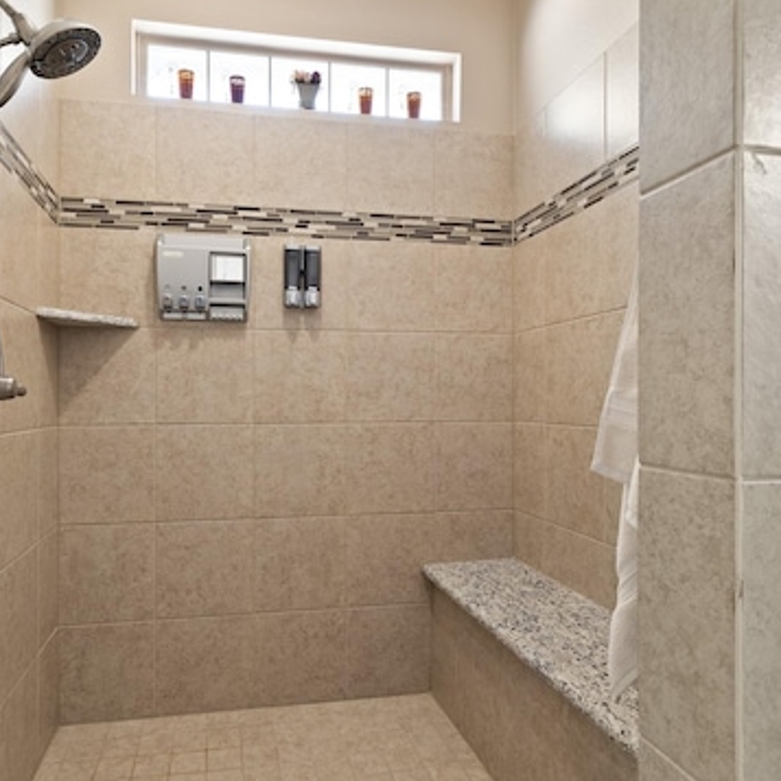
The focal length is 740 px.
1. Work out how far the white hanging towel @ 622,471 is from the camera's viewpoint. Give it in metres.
It's roughly 1.436 m from the lens.
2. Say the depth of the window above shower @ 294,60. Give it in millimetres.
Close to 2660 mm.
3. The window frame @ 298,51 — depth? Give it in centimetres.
Approximately 264.6 cm.
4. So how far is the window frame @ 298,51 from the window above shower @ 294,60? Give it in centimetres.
Estimated: 3.2 cm.
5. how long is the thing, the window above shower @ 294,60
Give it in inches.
I make the window above shower @ 294,60 about 45.9 in.
